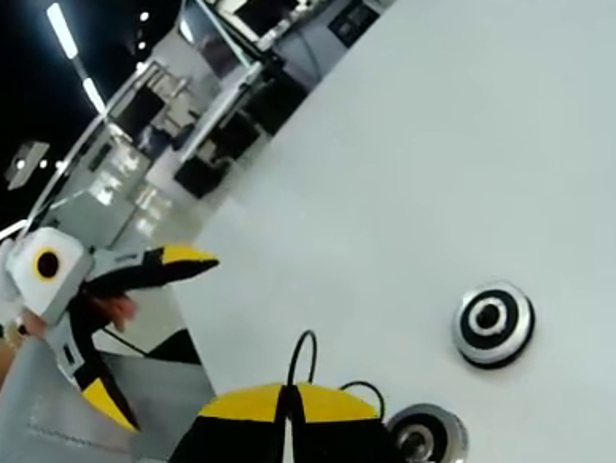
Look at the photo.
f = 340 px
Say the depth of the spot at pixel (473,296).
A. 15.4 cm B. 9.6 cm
A. 15.4 cm
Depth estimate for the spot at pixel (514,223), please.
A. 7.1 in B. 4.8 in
A. 7.1 in
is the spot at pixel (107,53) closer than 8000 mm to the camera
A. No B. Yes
B. Yes
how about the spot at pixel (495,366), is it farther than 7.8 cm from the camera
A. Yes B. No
A. Yes
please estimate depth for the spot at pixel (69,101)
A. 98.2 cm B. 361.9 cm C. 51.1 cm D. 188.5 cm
B. 361.9 cm
